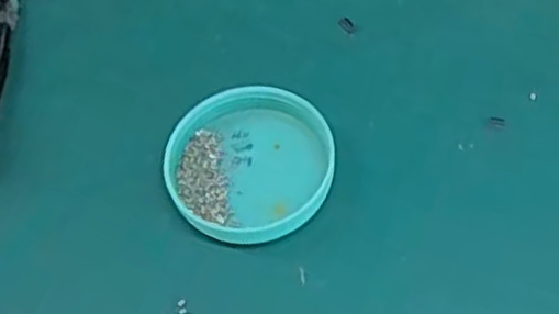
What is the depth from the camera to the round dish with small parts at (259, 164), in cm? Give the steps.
Opposite edges: (161, 164), (335, 164)
Real size across the line of sight ≈ 7.0 cm
Apparent size = 335 - 161 = 174 px
Focal length ≈ 740 px
Distance from the camera = focal length · real size / apparent size = 740 · 7.0 / 174 = 29.8 cm
